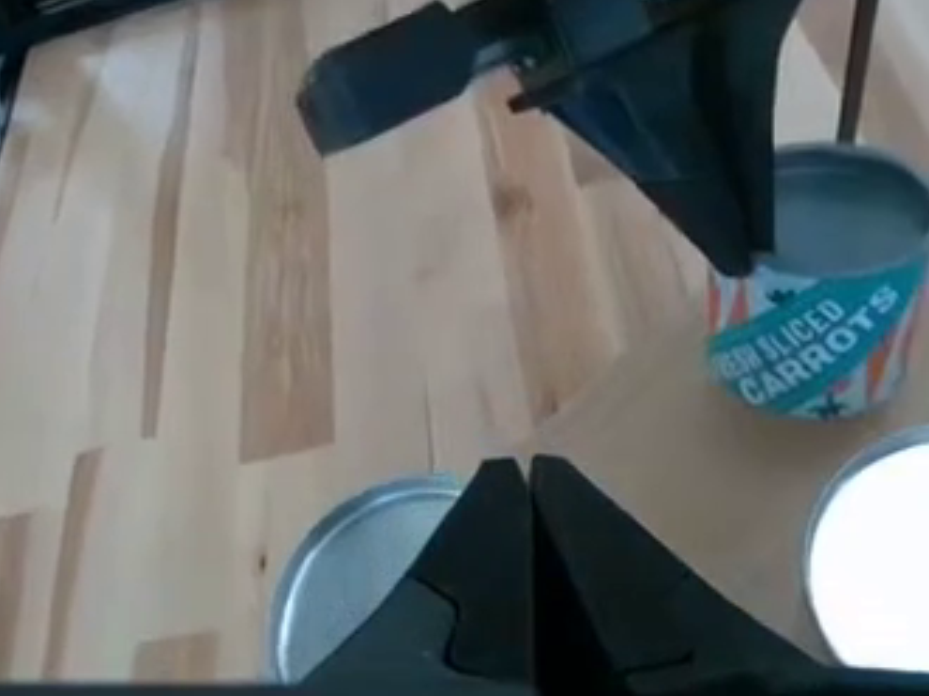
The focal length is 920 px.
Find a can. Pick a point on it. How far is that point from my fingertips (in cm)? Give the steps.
Where the fingertips would meet: at (507, 504), depth ≈ 10.9 cm
Can: at (814, 322), depth ≈ 26.2 cm
Ahead = object depth - fingertip depth = 26.2 - 10.9 = 15.3 cm
Right of the fingertips ≈ 10.3 cm
Down from the fingertips ≈ -2.6 cm
Straight-line distance = √(ahead² + right² + down²) = √(15.3² + 10.3² + (-2.6)²) = 18.6 cm
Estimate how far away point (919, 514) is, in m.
0.187
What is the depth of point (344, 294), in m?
0.459
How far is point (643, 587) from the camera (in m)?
0.072
